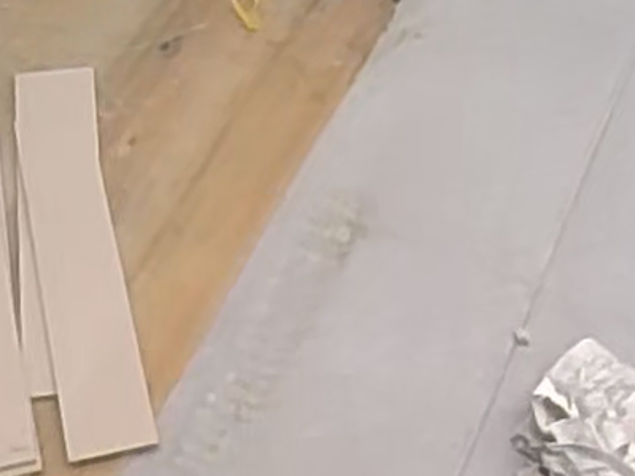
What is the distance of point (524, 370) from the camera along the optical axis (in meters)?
1.41

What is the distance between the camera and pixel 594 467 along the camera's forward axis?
130.5 cm

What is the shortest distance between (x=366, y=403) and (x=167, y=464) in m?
0.25

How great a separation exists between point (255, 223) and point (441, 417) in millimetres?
363

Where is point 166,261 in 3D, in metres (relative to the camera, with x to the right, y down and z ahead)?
(-0.197, 0.031, 1.491)

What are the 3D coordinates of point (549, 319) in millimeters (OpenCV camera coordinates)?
(293, 103, 1475)

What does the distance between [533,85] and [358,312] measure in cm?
47.4

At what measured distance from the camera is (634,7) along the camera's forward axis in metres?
1.78

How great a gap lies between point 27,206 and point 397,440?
0.59m

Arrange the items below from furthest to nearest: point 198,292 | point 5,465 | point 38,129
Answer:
point 38,129 > point 198,292 > point 5,465

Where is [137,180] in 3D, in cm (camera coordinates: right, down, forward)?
(-24.7, -7.9, 156.8)

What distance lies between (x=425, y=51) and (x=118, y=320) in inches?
25.04

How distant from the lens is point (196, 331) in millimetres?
1427

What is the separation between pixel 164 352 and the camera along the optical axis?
1.41 meters

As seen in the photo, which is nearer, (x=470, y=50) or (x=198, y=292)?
(x=198, y=292)

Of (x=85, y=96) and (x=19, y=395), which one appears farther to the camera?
(x=85, y=96)

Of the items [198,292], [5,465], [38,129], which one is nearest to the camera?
[5,465]

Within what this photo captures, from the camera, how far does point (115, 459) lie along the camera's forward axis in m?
1.33

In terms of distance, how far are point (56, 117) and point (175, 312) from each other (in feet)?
1.26

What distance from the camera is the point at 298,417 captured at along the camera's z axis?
53.97 inches

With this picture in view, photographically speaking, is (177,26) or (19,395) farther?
(177,26)

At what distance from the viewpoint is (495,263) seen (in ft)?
4.94

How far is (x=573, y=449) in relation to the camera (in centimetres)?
131.8
